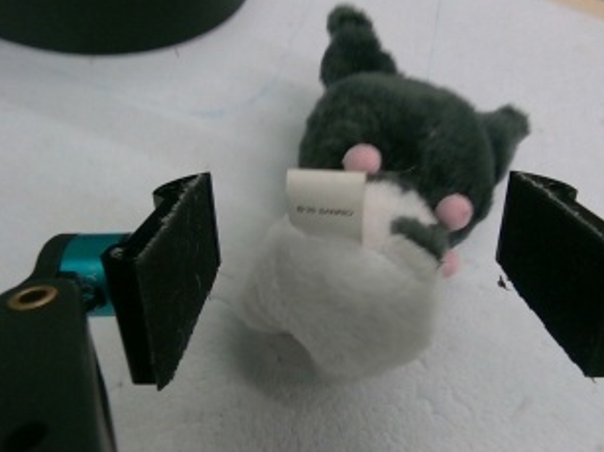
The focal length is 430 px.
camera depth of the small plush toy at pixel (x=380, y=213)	11 cm
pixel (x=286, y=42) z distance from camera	22 cm
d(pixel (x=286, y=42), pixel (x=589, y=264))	18 cm
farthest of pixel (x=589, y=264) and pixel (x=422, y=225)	pixel (x=422, y=225)
